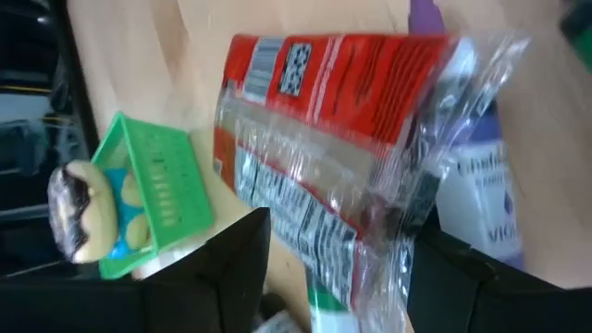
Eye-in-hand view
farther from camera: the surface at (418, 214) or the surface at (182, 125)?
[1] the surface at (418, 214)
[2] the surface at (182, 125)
2
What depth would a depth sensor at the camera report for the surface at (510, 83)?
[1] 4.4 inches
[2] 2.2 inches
1
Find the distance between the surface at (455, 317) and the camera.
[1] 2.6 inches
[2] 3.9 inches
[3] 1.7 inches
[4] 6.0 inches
1
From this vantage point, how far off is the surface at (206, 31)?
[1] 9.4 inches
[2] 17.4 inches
1
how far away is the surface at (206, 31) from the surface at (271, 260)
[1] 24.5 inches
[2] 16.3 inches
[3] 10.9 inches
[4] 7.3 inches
4
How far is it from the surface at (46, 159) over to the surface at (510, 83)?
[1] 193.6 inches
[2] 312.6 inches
1
